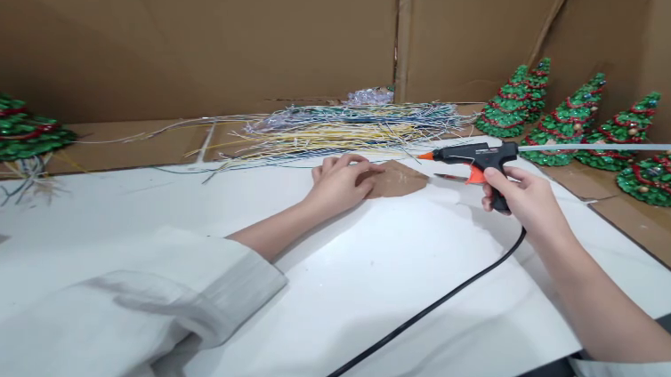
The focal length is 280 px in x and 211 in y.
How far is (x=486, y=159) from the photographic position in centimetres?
28.0

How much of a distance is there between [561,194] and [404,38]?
0.46m

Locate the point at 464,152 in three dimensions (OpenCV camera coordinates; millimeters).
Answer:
(147, -55, 297)

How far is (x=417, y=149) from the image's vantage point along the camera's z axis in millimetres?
467

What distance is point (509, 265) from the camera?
0.930 feet

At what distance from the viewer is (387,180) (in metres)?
0.41

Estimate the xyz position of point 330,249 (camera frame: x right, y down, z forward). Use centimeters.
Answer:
(-0.2, 8.9, 33.8)

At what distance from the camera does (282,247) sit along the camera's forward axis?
0.33 meters

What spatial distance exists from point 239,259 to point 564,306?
297 mm

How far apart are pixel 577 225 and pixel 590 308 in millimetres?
162

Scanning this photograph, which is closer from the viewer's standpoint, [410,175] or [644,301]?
[644,301]

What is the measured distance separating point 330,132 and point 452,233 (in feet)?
1.03

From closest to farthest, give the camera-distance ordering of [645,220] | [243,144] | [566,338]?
[566,338], [645,220], [243,144]

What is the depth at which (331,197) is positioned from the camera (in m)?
0.35

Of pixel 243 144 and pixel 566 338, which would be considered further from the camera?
pixel 243 144

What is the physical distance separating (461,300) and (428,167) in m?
0.25

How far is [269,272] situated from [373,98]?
52.8 cm

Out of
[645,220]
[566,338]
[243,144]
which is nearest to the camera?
[566,338]

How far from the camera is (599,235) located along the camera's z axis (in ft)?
0.93

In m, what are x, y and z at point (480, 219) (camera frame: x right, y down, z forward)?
(0.186, 0.057, 0.337)

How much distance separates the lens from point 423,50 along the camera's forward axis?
0.51 metres

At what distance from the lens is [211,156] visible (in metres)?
0.50
